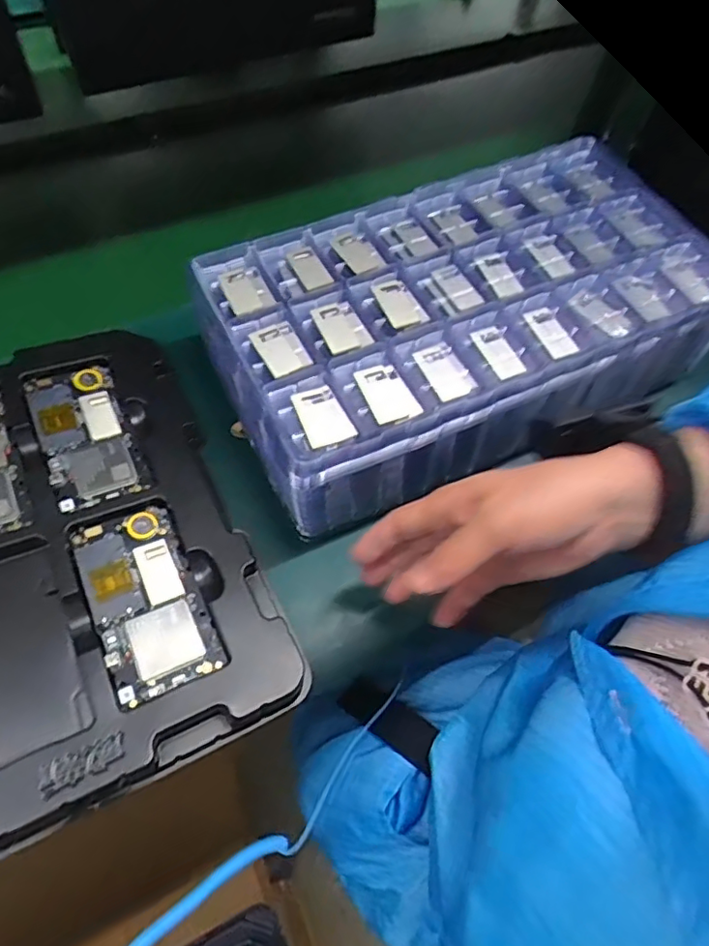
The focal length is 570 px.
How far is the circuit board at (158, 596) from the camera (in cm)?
38.0
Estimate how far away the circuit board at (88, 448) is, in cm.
44.6
